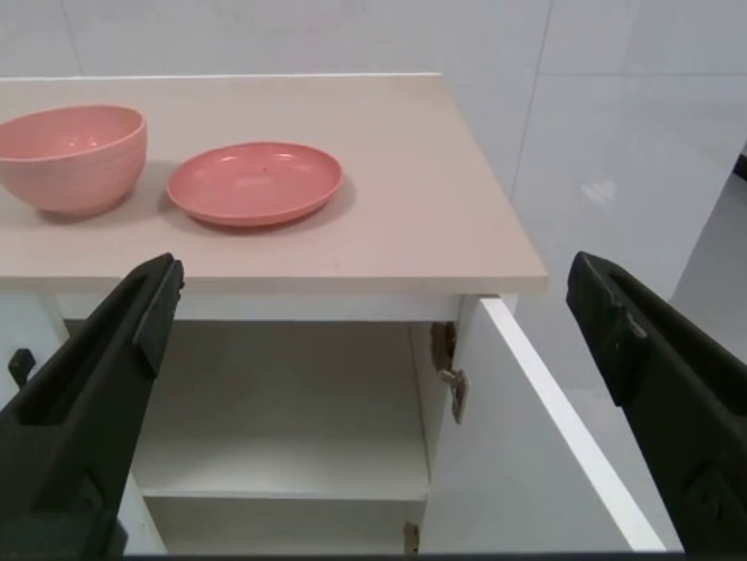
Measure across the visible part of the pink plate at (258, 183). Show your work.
Actual size ≈ 16.5 cm
Edges: (168, 191), (342, 177)
Size in the image = √((342 − 168)² + (191 − 177)²) = 175 px
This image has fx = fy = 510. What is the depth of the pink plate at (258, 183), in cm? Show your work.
Distance from the camera = focal length × actual size / size in the image = 510 × 16.5 / 175 = 48.1 cm
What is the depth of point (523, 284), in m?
0.399
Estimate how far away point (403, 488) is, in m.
0.647
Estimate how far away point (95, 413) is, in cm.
8.3
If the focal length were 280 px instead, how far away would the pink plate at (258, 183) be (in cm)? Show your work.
Distance from the camera = focal length × actual size / size in the image = 280 × 16.5 / 175 = 26.4 cm
